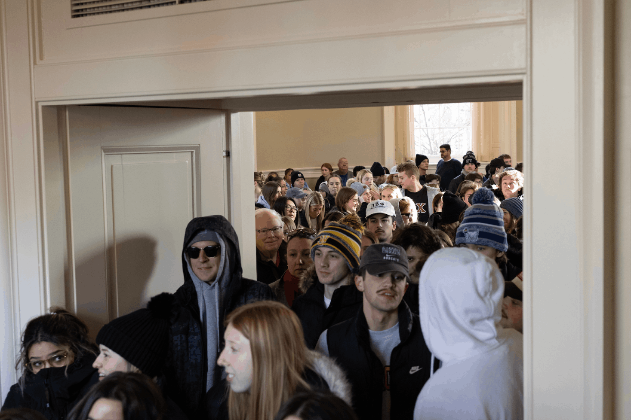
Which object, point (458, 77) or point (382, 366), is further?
point (382, 366)

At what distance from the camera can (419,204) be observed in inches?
286

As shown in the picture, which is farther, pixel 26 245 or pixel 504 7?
pixel 26 245

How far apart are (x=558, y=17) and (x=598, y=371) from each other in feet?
3.49

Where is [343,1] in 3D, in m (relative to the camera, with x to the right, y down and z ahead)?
(0.10, -0.75, 2.38)

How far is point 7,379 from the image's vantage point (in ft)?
11.2

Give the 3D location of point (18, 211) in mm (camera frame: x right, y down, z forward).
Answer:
(-1431, 3, 3284)

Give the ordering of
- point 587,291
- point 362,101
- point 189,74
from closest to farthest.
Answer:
point 587,291, point 189,74, point 362,101

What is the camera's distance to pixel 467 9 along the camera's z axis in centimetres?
214

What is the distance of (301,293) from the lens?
3628 mm

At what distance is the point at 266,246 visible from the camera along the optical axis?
445cm

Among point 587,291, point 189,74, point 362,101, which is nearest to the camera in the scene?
point 587,291

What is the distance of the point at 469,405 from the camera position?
2.02m

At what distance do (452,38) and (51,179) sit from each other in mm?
2071

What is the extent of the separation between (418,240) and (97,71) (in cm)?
188

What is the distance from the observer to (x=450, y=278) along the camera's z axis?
6.85 ft

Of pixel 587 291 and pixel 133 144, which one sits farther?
pixel 133 144

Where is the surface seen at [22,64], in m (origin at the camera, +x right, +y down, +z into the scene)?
(-1.39, -0.69, 3.20)

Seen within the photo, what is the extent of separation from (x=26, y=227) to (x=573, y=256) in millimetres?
2519

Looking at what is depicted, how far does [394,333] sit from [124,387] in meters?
1.14

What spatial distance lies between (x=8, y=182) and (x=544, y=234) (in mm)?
2553

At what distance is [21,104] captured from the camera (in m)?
3.23

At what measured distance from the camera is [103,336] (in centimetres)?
273
